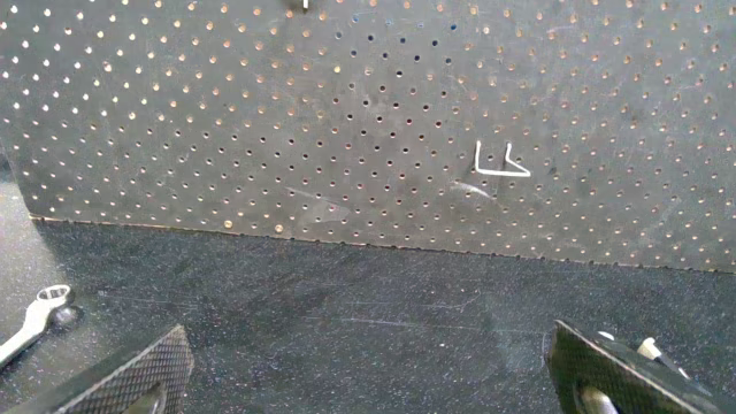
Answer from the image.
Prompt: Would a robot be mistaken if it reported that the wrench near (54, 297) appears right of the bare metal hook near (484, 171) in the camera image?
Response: Yes

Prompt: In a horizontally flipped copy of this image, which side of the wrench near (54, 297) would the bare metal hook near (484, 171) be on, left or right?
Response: Left

